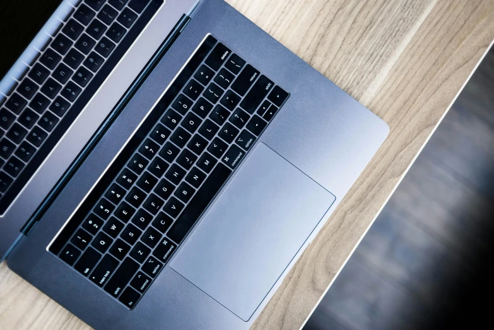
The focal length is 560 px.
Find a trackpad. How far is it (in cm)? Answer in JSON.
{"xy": [253, 232], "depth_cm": 58.1}
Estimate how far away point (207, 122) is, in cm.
56.9
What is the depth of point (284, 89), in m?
0.58
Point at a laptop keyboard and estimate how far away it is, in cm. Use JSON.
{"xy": [168, 172], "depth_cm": 56.5}
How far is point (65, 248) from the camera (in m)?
0.56
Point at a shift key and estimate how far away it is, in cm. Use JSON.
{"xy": [122, 277], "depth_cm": 56.5}
